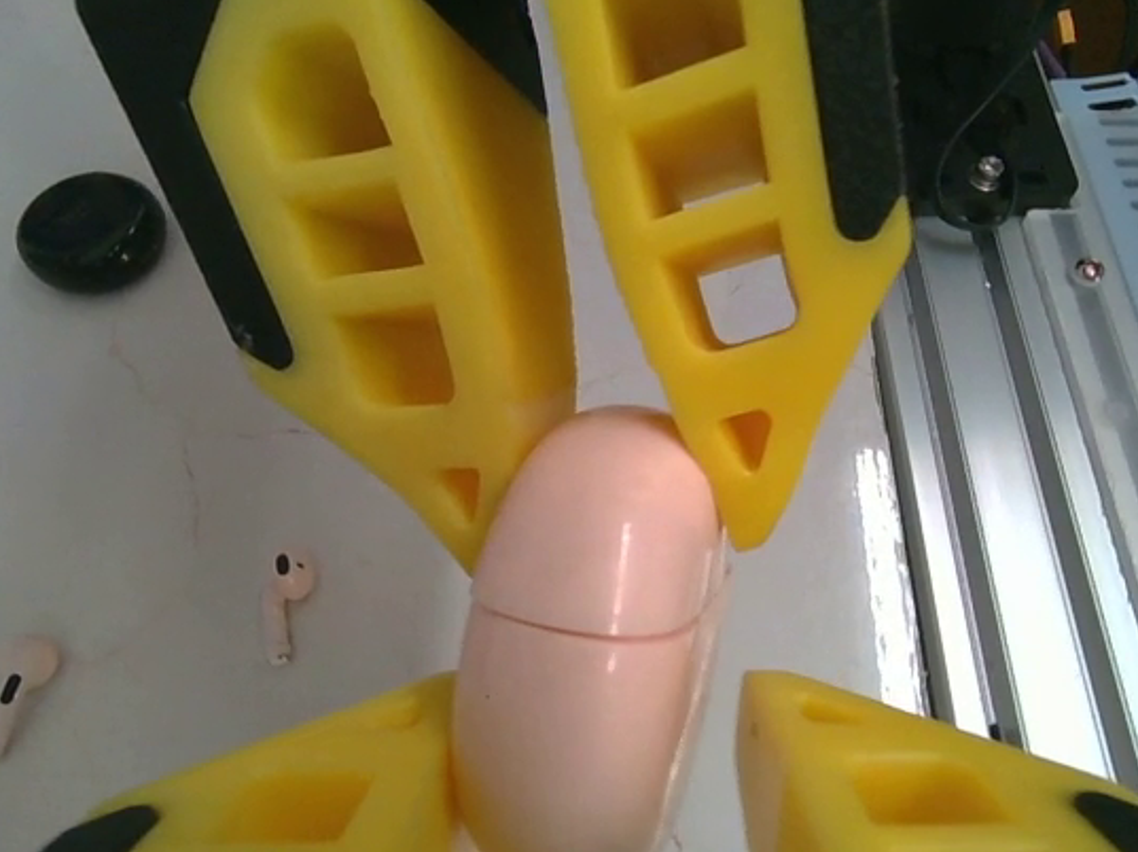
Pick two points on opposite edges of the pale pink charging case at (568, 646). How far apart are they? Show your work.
Actual size ~ 2.4 cm
Edge pixels: (467, 627), (706, 673)
Apparent size = sqrt((706 - 467)**2 + (673 - 627)**2) = 243 px
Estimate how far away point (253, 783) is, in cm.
7.0
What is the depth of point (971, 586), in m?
0.249
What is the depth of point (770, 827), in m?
0.078
